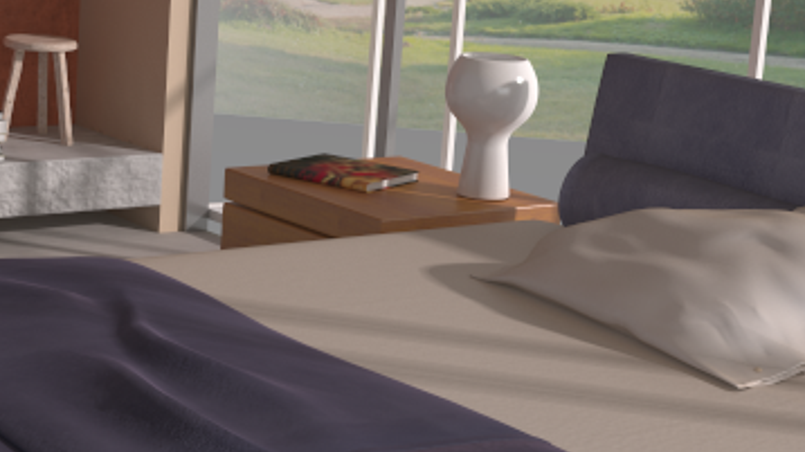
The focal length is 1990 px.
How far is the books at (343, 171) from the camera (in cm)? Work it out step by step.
Endpoints: (270, 164), (417, 180)
Physical size ≈ 36.5 cm
Size in pixels = √((417 - 270)² + (180 - 164)²) = 148 px
Distance from the camera = focal length × physical size / size in pixels = 1990 × 36.5 / 148 = 490.8 cm
